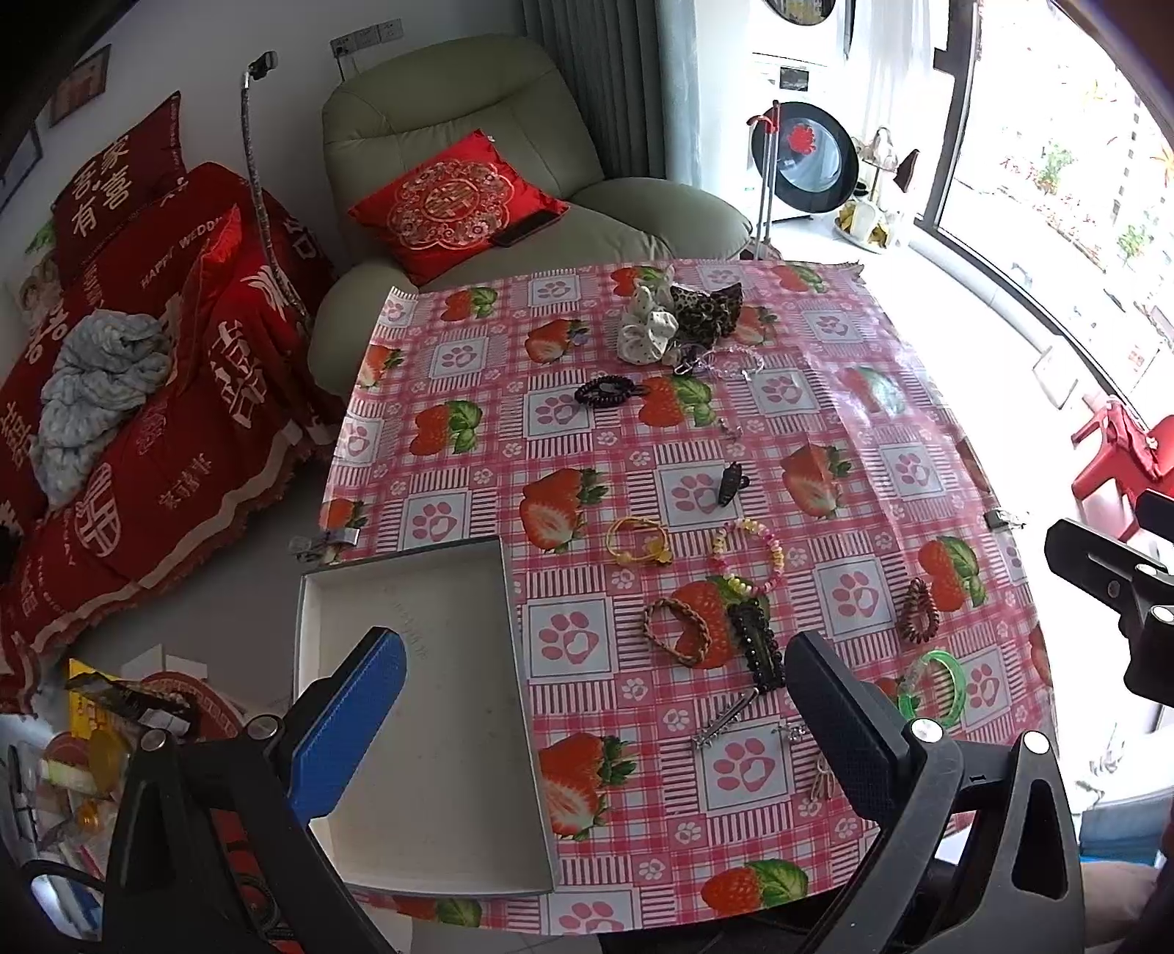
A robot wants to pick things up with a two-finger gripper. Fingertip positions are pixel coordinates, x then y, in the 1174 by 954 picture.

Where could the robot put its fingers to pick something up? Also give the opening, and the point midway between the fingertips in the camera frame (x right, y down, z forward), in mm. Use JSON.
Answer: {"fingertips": [[894, 585], [939, 636]], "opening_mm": 69, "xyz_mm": [296, 99, 325]}

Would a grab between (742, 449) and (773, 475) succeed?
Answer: No

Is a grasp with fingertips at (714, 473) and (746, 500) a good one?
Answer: Yes

